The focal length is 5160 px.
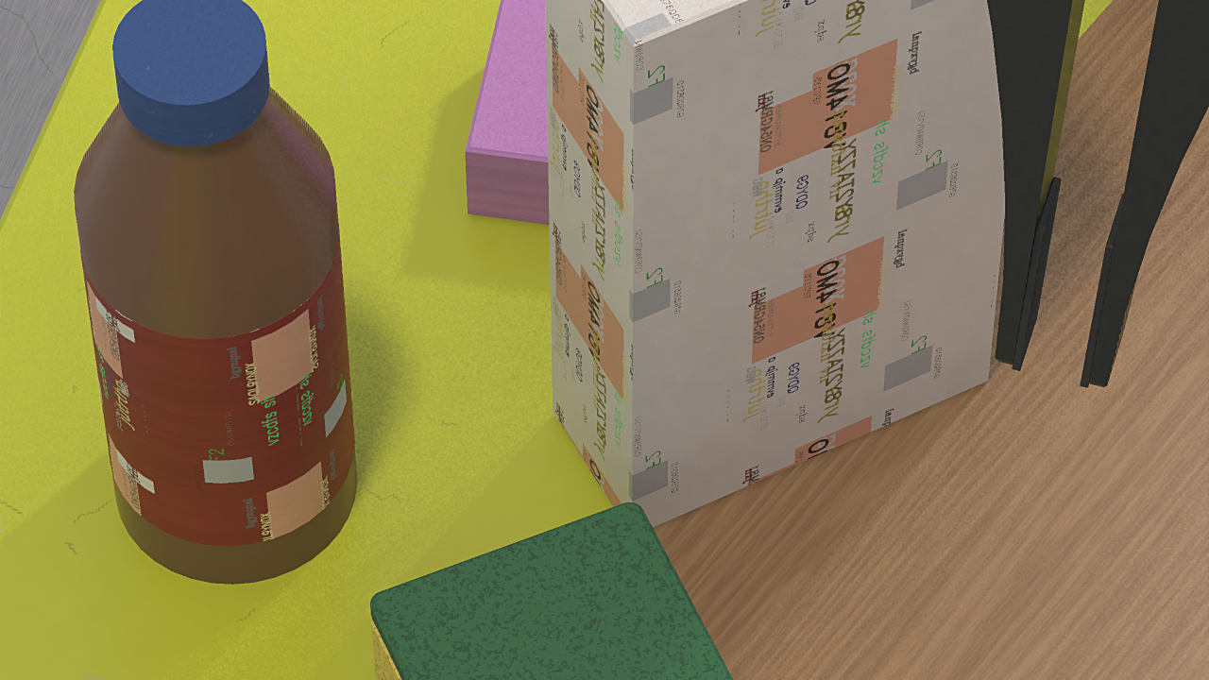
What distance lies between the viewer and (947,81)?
1043 mm

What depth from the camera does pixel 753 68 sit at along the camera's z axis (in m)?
1.006

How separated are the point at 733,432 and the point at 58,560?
0.149 meters

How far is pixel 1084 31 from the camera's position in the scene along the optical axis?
1202 mm

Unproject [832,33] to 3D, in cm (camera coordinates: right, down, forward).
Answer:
(4.5, -6.0, 101.1)

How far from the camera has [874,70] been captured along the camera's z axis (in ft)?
3.371

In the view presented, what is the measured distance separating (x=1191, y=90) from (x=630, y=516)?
380 millimetres

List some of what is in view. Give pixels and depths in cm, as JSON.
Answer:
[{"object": "bottle", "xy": [216, 301], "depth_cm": 102.9}]

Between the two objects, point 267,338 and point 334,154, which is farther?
point 334,154

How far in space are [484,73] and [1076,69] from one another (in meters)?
0.140

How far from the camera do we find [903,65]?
103.1cm

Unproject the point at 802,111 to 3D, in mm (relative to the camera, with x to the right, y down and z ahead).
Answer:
(39, -45, 1026)

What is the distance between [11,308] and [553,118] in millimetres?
167

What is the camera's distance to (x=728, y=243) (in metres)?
1.049

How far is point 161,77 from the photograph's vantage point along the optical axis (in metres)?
1.000

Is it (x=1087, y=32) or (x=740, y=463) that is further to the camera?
(x=1087, y=32)

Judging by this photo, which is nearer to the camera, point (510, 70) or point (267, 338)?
point (267, 338)

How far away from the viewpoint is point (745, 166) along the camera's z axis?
40.59 inches
